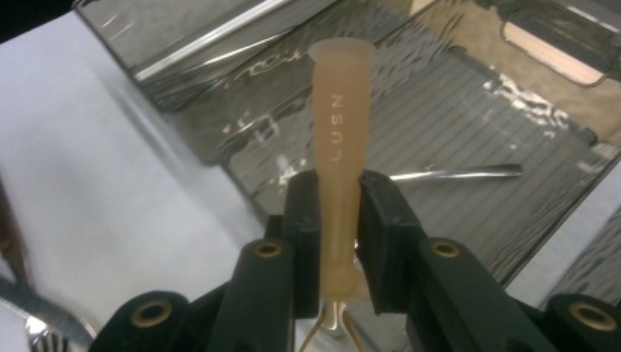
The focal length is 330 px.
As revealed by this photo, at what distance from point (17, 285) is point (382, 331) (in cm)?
25.4

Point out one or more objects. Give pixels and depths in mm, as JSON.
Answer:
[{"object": "beige-handled utensil", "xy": [337, 122], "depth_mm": 81}]

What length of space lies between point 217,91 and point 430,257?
0.614 ft

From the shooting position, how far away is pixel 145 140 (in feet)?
0.935

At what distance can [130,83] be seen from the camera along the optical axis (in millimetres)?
316

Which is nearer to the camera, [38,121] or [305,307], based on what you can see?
[305,307]

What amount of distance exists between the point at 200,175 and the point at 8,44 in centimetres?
28.3

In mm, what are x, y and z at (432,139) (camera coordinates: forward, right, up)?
(273, 102, 31)

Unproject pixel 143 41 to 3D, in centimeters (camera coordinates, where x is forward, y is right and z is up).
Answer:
(31.3, -16.1, 13.0)

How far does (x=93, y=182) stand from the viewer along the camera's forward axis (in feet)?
0.879

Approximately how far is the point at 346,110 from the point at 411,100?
23.3 centimetres

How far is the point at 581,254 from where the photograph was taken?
227 mm

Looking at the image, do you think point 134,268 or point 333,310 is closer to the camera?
point 333,310

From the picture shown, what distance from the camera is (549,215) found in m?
0.240

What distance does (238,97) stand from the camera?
0.233m

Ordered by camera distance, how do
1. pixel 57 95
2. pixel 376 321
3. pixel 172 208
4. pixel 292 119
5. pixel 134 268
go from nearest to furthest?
pixel 376 321, pixel 134 268, pixel 172 208, pixel 292 119, pixel 57 95

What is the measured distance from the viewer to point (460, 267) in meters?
0.063

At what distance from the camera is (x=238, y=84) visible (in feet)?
0.737
